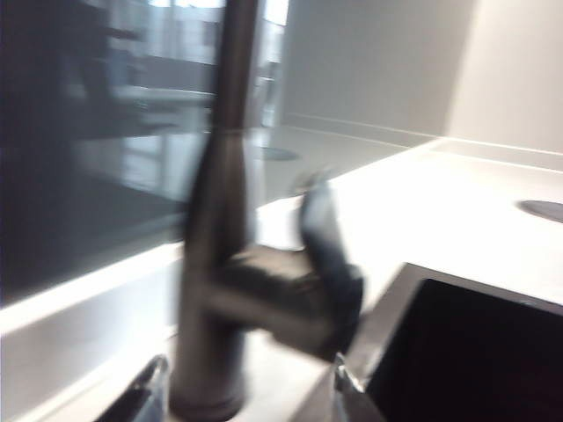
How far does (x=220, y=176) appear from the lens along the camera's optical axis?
0.177 meters

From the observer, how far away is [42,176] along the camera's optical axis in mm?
193

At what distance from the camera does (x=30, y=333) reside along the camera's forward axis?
0.184 metres

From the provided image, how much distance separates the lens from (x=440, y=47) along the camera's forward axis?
907 mm

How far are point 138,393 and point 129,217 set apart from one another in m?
0.183

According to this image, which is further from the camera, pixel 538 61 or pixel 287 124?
pixel 538 61

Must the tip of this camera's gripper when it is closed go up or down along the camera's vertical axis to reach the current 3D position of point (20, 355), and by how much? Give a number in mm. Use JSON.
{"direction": "down", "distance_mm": 27}

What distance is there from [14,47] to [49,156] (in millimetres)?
50

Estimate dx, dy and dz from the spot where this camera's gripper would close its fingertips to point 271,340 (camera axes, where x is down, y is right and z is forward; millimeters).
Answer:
(19, 2, 81)

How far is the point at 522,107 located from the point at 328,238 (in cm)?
125.5

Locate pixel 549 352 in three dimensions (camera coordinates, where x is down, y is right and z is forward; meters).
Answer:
(0.120, 0.223, 0.343)

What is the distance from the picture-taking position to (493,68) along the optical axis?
1.149m

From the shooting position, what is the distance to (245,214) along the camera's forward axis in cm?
18.3

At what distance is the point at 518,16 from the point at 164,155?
119.6cm

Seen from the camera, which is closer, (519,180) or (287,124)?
(287,124)

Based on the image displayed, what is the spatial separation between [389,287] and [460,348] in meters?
0.096

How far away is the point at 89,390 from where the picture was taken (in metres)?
0.207

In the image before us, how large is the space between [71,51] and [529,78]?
1.246 m

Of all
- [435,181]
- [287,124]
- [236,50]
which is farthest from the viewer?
[435,181]

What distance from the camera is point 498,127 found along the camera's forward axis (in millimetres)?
1184

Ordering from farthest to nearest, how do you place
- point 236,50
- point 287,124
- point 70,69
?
point 287,124
point 70,69
point 236,50

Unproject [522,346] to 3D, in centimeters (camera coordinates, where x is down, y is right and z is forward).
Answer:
(11.9, 20.5, 35.2)

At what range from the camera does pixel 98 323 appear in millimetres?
214

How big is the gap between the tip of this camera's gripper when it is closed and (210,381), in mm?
118

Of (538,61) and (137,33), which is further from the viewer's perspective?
(538,61)

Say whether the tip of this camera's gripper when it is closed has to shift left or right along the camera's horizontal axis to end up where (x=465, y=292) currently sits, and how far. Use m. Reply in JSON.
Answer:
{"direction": "right", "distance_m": 0.171}

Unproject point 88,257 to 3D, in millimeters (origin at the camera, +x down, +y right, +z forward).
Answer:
(25, -111, 223)
